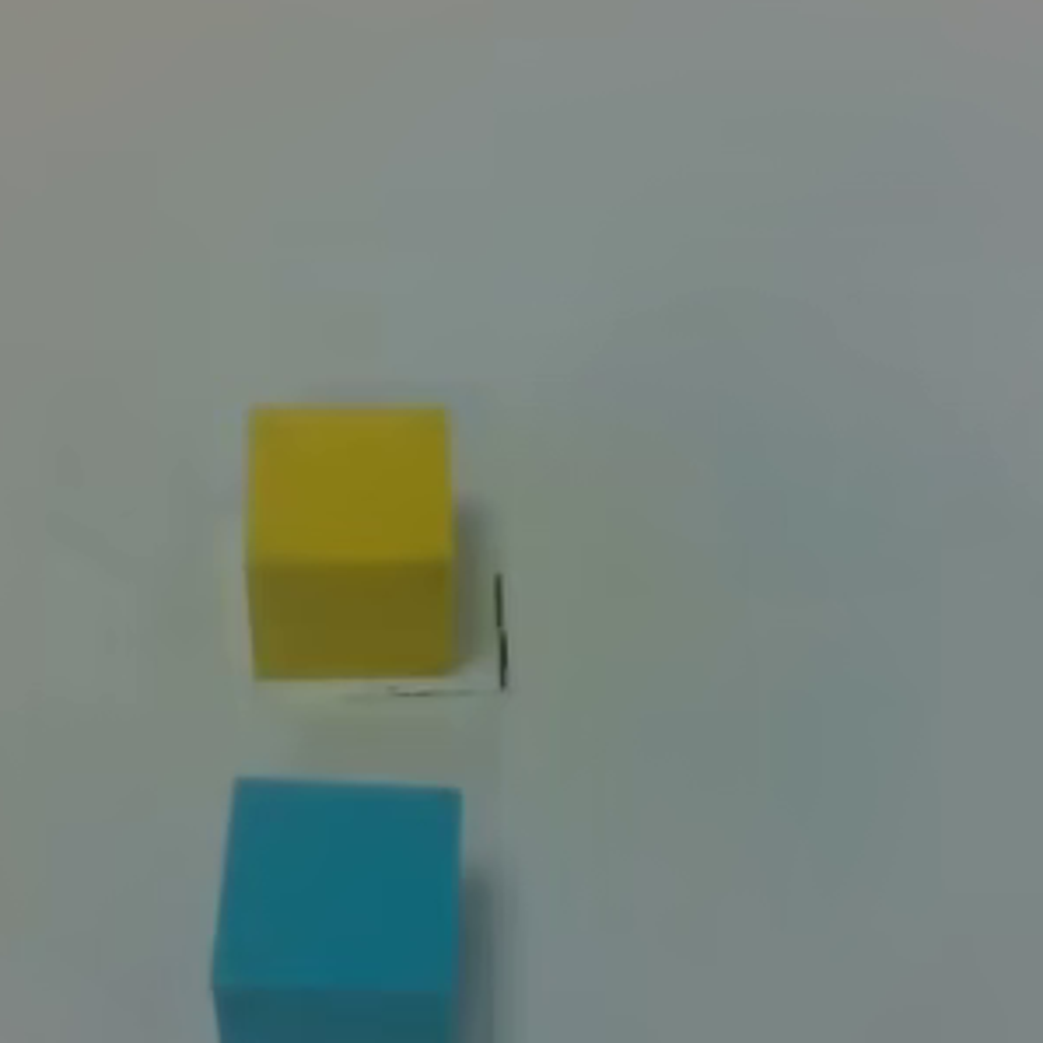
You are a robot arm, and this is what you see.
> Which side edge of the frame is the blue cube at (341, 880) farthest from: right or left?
Right
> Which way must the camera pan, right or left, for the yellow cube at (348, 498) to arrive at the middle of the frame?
Left
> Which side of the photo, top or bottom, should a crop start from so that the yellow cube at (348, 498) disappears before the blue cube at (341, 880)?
Top
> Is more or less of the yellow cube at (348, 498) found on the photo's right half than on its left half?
Less
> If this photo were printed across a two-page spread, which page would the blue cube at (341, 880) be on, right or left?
Left
